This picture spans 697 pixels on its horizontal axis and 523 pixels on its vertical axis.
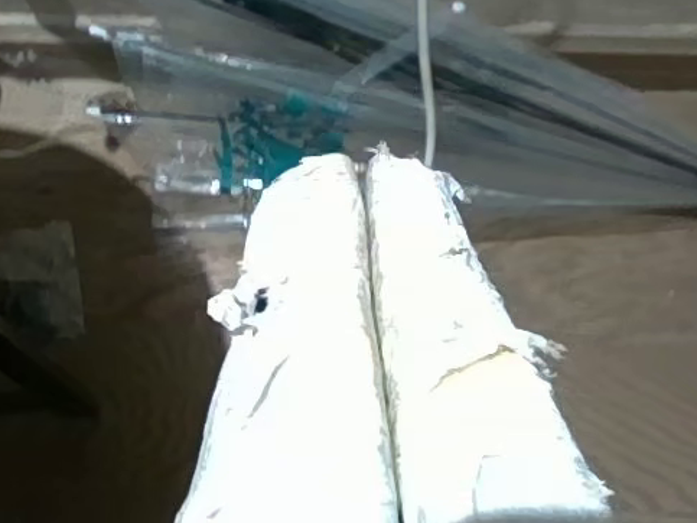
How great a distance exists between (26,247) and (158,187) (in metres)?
0.122

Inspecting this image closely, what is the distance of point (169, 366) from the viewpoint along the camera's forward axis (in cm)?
73.5

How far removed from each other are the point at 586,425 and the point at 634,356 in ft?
0.230

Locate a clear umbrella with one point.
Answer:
[504,87]

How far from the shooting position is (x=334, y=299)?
0.092 m

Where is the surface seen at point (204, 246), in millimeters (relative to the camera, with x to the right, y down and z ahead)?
(-124, -12, 772)

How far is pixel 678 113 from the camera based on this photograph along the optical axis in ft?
2.750

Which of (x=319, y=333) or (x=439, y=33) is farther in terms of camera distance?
(x=439, y=33)

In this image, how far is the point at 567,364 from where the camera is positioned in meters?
0.754

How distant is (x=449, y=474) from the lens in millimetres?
76

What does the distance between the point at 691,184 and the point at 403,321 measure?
73.2 cm

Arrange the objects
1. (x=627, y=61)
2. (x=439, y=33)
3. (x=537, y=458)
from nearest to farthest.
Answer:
(x=537, y=458) < (x=439, y=33) < (x=627, y=61)

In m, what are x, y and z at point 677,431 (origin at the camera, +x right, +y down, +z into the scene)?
(0.250, 0.130, 0.734)

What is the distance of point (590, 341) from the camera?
0.762 meters

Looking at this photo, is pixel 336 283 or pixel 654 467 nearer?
pixel 336 283

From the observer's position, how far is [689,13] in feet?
2.524

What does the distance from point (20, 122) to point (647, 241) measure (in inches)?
21.72

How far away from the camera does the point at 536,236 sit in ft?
2.605
